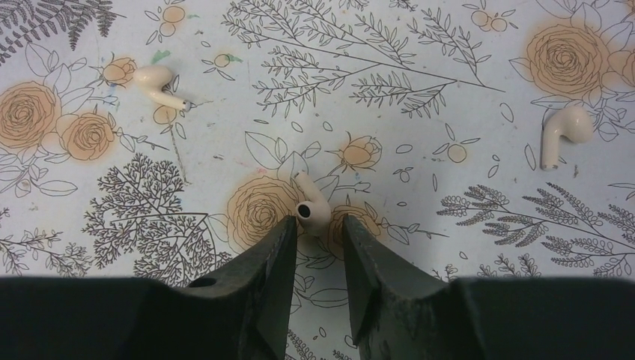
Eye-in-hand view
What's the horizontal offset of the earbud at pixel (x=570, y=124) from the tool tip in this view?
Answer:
right 116 mm
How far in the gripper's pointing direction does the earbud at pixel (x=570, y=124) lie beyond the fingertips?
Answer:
34 mm
